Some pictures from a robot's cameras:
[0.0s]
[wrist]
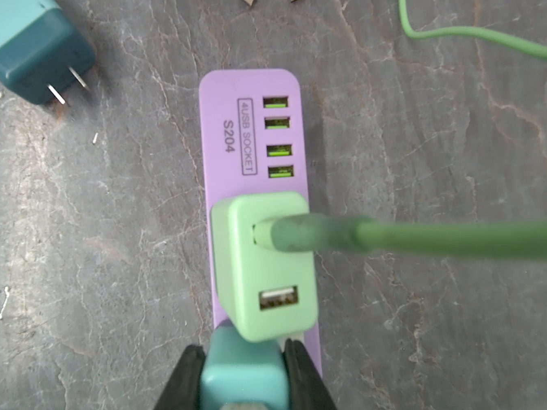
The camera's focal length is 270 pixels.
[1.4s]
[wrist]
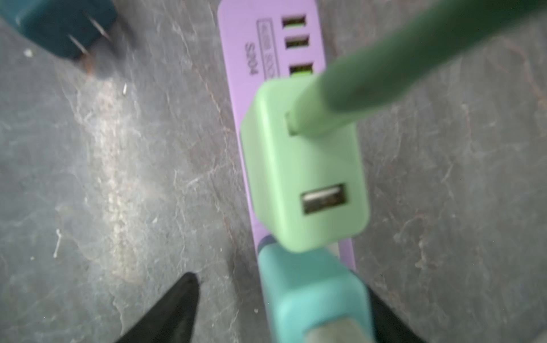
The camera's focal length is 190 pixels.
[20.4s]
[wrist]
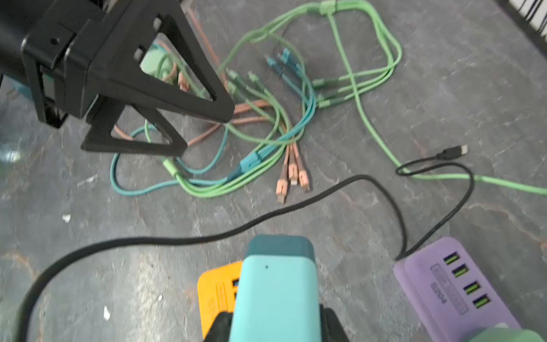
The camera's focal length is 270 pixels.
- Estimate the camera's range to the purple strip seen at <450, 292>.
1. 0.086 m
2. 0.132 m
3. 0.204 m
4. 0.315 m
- 3. 0.204 m
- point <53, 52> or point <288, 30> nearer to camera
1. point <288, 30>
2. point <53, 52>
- 2. point <53, 52>
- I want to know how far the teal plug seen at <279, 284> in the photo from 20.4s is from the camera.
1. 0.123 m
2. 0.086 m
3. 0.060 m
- 2. 0.086 m
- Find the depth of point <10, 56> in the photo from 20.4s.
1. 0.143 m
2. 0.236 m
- 1. 0.143 m
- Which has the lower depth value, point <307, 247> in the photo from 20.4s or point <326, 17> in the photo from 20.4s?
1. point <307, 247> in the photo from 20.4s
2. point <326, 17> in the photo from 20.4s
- 1. point <307, 247> in the photo from 20.4s
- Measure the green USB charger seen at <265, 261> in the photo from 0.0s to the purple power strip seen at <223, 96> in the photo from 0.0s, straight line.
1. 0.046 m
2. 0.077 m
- 2. 0.077 m
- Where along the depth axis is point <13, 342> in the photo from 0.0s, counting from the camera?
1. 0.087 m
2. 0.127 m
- 2. 0.127 m
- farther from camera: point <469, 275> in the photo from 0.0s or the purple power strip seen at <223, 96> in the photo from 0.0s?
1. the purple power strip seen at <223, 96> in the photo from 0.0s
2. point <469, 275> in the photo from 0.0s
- 2. point <469, 275> in the photo from 0.0s
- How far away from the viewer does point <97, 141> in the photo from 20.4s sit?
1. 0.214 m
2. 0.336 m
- 1. 0.214 m
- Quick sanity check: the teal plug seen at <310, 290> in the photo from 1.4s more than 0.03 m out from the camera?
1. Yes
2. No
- 1. Yes
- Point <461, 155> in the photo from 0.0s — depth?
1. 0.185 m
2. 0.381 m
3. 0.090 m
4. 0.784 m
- 1. 0.185 m
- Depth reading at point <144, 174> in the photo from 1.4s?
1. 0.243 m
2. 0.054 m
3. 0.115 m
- 3. 0.115 m
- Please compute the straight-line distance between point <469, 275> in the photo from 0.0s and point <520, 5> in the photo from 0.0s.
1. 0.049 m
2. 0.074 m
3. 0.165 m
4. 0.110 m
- 3. 0.165 m
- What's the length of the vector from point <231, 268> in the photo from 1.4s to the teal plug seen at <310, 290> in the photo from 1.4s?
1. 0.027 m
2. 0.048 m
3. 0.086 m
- 3. 0.086 m
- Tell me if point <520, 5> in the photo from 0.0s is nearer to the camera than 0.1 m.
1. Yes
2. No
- 2. No
